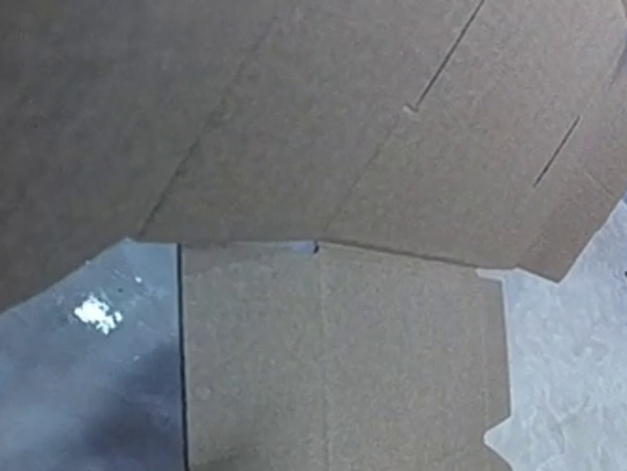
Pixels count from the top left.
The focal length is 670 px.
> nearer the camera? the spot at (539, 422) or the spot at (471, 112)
the spot at (471, 112)
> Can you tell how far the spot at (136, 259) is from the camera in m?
approximately 0.253m
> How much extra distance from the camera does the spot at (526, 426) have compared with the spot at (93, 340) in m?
approximately 0.116m
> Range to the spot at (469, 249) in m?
approximately 0.222m
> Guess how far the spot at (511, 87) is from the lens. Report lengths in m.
approximately 0.161m
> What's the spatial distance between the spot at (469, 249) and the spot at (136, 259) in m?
approximately 0.126m
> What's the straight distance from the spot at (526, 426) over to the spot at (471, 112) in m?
approximately 0.240m
